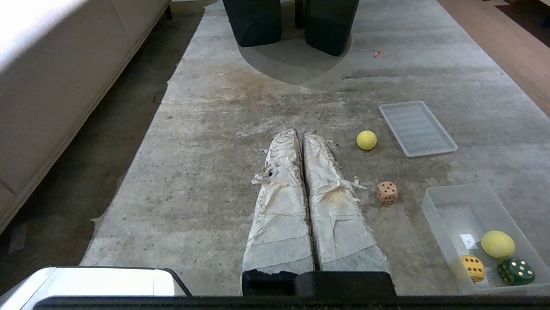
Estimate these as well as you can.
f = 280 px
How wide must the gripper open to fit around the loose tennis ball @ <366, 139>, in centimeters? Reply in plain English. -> From the image, the width of the loose tennis ball @ <366, 139> is estimated at 6.9 centimeters.
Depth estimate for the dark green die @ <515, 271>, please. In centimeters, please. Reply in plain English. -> From the lens, the dark green die @ <515, 271> is about 63.2 centimeters away.
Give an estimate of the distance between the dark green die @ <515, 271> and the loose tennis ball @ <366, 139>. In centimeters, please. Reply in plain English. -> The real-world distance between the dark green die @ <515, 271> and the loose tennis ball @ <366, 139> is approximately 50.3 centimeters.
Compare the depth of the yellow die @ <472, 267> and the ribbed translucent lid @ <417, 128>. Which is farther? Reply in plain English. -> Comparing the ribbed translucent lid @ <417, 128> and the yellow die @ <472, 267>, the more distant object is the ribbed translucent lid.
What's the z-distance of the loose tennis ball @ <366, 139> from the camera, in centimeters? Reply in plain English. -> In this image, the depth of the loose tennis ball @ <366, 139> is roughly 92.9 centimeters.
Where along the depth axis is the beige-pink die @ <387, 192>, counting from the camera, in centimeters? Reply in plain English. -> Looking through the camera, the beige-pink die @ <387, 192> is about 79.5 centimeters away.
